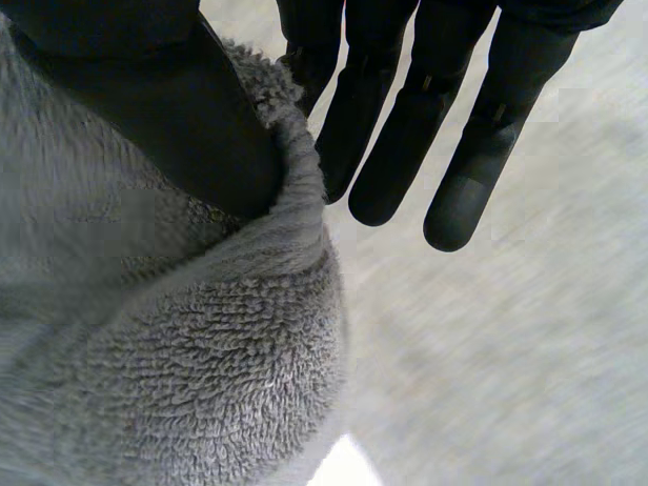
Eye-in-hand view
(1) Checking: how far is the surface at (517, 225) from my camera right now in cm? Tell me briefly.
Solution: Approximately 57.5 centimeters.
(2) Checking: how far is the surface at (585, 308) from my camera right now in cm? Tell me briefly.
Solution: Approximately 54.9 centimeters.
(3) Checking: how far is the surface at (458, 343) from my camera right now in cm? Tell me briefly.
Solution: Approximately 59.7 centimeters.
